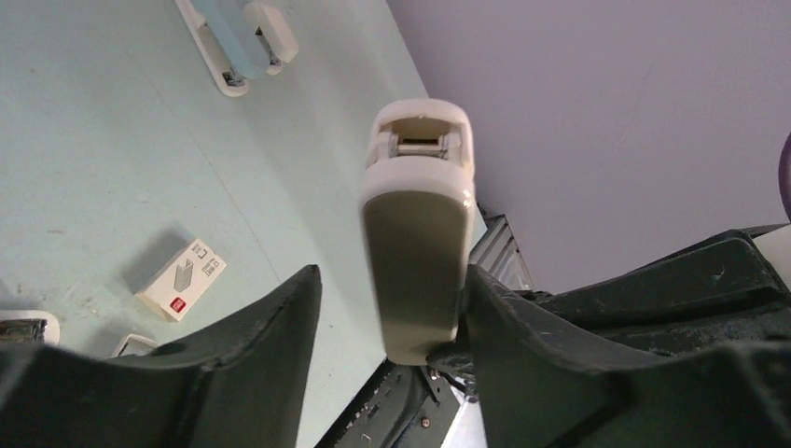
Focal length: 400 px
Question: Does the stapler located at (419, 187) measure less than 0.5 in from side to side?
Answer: nope

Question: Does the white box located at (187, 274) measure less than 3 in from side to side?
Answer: yep

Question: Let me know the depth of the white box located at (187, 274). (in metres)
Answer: approximately 0.282 m

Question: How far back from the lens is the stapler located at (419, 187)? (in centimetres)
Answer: approximately 9.0 cm

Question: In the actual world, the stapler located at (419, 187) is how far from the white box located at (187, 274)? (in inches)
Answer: approximately 9.8 in

